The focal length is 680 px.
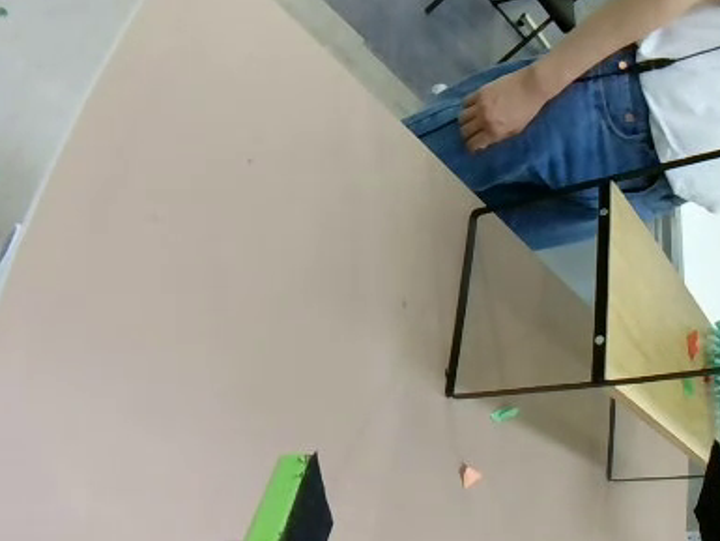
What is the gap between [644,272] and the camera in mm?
625

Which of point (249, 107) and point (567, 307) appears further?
point (567, 307)

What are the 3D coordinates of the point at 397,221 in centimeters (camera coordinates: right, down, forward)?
(3.4, -4.4, 61.7)

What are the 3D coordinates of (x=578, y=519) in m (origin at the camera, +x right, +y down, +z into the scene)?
(0.271, 0.318, 0.789)

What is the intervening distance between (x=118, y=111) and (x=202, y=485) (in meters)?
0.246

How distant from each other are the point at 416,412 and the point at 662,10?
0.555 metres

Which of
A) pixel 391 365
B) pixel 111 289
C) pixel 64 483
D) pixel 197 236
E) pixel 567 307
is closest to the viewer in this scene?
pixel 64 483

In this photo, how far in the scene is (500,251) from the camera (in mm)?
748

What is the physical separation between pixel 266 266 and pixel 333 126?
0.153m

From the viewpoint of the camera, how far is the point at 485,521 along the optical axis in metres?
0.636

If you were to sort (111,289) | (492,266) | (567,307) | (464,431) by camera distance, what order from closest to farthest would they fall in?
(111,289) < (464,431) < (492,266) < (567,307)

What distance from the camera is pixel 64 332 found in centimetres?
36.7

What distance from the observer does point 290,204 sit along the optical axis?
0.521 meters

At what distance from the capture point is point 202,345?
0.439 meters

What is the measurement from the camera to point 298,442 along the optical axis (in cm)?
48.1

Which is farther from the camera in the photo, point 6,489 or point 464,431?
point 464,431

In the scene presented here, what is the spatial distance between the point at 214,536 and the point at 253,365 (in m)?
0.120

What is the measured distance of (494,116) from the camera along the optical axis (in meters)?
0.804

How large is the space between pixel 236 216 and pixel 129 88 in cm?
11.8

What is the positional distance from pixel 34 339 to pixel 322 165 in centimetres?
28.3

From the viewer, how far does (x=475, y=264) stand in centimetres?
70.2

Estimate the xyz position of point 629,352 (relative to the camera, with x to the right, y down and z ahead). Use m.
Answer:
(0.237, 0.073, 0.564)

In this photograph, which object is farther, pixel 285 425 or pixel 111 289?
pixel 285 425
